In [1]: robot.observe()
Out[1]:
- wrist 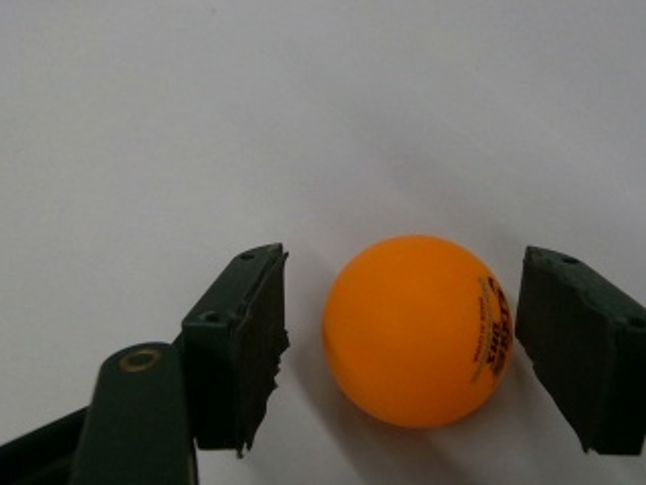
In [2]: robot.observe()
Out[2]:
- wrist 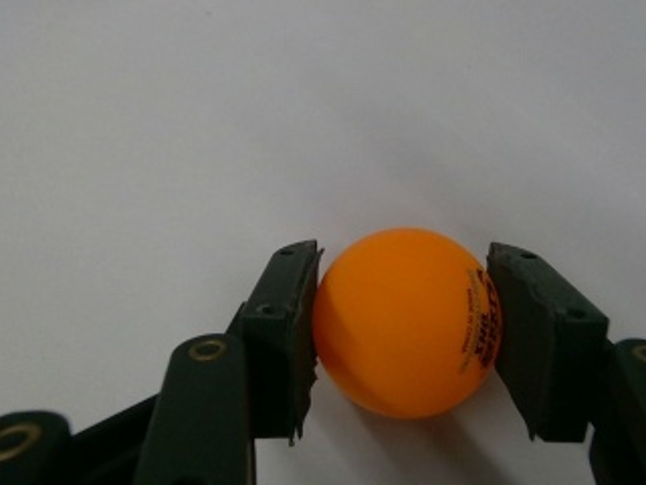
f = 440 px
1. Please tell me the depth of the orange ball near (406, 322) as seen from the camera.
Roughly 66mm.
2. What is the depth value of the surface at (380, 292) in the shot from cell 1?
Roughly 86mm.
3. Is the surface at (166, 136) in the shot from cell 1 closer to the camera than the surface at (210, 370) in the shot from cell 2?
No.
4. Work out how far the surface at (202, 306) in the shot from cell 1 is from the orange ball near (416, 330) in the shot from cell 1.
Roughly 38mm.
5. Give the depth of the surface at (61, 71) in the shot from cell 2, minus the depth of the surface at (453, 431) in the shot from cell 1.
64mm.
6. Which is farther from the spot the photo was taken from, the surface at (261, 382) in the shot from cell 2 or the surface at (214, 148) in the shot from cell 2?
The surface at (214, 148) in the shot from cell 2.
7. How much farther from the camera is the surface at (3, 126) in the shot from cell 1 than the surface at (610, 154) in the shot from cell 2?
24mm.
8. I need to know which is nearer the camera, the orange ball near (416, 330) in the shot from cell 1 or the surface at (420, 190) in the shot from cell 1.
The orange ball near (416, 330) in the shot from cell 1.
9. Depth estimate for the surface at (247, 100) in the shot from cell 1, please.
Roughly 152mm.
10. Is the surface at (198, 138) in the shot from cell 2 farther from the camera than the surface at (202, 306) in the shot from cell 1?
Yes.
